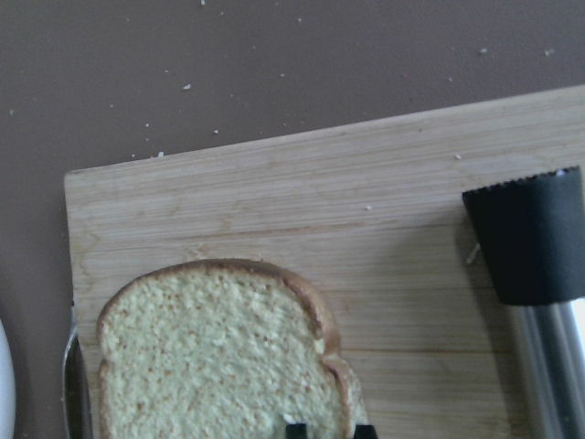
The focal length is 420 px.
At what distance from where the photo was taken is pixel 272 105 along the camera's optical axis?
0.19 metres

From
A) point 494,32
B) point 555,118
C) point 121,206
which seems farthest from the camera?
point 121,206

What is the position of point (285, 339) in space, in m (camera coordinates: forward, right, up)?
(0.153, -0.003, -0.044)

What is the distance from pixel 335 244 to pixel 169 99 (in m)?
0.12

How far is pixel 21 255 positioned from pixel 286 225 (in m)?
0.17

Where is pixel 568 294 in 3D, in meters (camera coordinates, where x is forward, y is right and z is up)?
(0.117, 0.076, -0.021)

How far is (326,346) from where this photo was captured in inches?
5.91

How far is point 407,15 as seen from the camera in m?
0.17

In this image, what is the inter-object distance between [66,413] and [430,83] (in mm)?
236

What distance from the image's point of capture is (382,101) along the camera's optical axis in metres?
0.18

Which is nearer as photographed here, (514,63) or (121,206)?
(514,63)

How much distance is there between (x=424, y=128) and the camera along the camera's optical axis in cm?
15.4

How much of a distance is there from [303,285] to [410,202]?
5.0 cm

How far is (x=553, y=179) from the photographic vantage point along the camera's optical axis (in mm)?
113

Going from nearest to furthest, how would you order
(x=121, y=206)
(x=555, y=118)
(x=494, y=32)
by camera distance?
(x=555, y=118)
(x=494, y=32)
(x=121, y=206)

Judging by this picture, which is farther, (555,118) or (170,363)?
(170,363)

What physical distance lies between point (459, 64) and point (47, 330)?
248 mm

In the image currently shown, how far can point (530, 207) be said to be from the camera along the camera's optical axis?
4.56 inches

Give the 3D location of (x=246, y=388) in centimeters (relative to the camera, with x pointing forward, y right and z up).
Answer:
(15.8, -1.8, -6.3)

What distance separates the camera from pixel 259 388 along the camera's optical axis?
0.512 ft

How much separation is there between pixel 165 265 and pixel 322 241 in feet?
0.24

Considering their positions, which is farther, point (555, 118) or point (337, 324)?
point (337, 324)

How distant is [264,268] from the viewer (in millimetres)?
160
